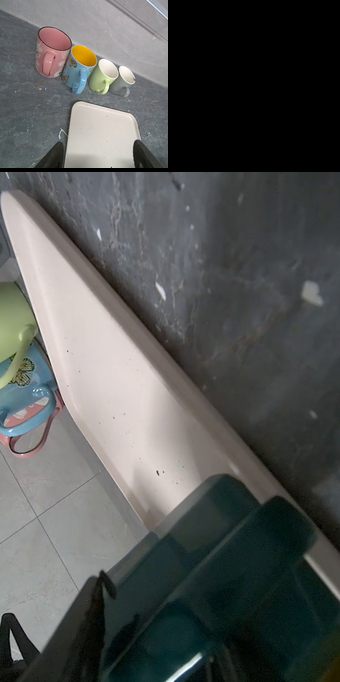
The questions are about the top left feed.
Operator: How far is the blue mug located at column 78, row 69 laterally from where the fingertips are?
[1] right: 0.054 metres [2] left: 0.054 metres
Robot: 2
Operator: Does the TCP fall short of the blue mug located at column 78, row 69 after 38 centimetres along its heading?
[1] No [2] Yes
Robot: 1
